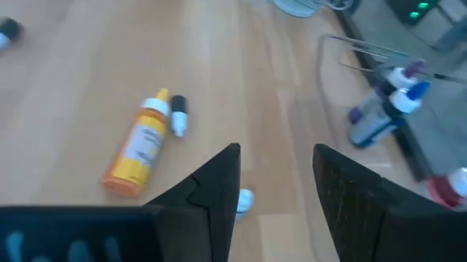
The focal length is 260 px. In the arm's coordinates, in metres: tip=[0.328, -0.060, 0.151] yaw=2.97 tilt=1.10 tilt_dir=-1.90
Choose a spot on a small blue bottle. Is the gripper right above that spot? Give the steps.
Small blue bottle: pixel (380, 122)
Going straight down, the gripper lands at: (206, 256)
Gap right in the picture ≈ 0.191 m
Gap up in the picture ≈ 0.157 m
Picture right, in the arm's axes = (cos(yaw), sin(yaw)) = (cos(2.97), sin(2.97)) = (-0.985, 0.171)
Picture up, in the arm's axes = (-sin(yaw), cos(yaw)) = (-0.171, -0.985)
Move = gap right × picture right + gap up × picture up = 0.191 × (-0.985, 0.171) + 0.157 × (-0.171, -0.985) = (-0.215, -0.122) m
Target = tip + move = (0.328, -0.060) + (-0.215, -0.122) = (0.113, -0.182) m
Distance to move = √((-0.215)² + (-0.122)²) = 0.247 m
Lined up (within 0.02 m)? 0.247 ≥ 0.02, so no
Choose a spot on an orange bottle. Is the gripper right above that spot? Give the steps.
Orange bottle: pixel (125, 177)
Going straight down, the gripper lands at: (206, 256)
Gap right in the picture ≈ -0.079 m
Gap up in the picture ≈ 0.044 m
Picture right, in the arm's axes = (cos(yaw), sin(yaw)) = (cos(2.97), sin(2.97)) = (-0.985, 0.171)
Picture up, in the arm's axes = (-sin(yaw), cos(yaw)) = (-0.171, -0.985)
Move = gap right × picture right + gap up × picture up = -0.079 × (-0.985, 0.171) + 0.044 × (-0.171, -0.985) = (0.070, -0.057) m
Target = tip + move = (0.328, -0.060) + (0.070, -0.057) = (0.398, -0.117) m
Distance to move = √(0.070² + (-0.057)²) = 0.090 m
Lined up (within 0.02 m)? 0.090 ≥ 0.02, so no
